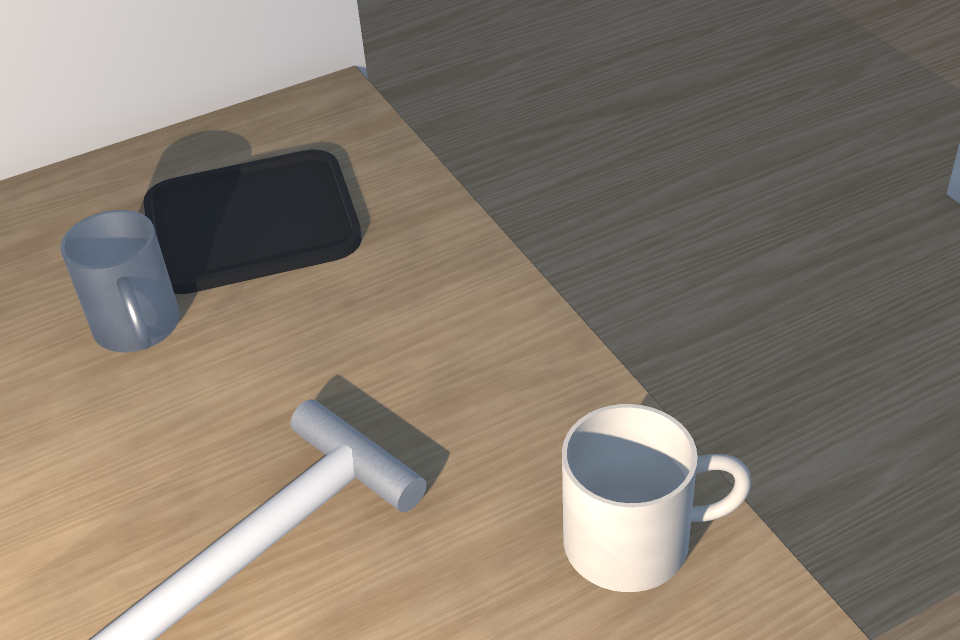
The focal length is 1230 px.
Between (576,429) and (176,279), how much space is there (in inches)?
15.86

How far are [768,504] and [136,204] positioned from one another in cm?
111.8

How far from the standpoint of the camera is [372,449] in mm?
834

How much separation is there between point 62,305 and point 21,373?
0.254 ft

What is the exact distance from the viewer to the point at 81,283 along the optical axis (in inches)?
35.93

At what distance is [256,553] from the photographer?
79.3cm

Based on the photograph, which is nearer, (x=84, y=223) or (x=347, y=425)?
(x=347, y=425)

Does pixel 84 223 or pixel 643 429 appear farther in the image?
pixel 84 223

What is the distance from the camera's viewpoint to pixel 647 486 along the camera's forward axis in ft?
2.677

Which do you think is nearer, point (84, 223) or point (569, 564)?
point (569, 564)

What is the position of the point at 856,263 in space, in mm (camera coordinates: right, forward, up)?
(682, 2222, 102)

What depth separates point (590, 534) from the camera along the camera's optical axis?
0.744 meters

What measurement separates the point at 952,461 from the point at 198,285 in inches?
52.05

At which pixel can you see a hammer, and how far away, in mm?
[275, 519], 799 mm

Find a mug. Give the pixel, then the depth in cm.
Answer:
[122,284], 89.8 cm

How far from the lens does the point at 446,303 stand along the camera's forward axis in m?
0.975

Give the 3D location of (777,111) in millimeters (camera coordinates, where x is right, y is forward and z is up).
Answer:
(626, 2582, 439)

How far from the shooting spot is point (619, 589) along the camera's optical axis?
2.527 ft

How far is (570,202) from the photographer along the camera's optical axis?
2.398 meters
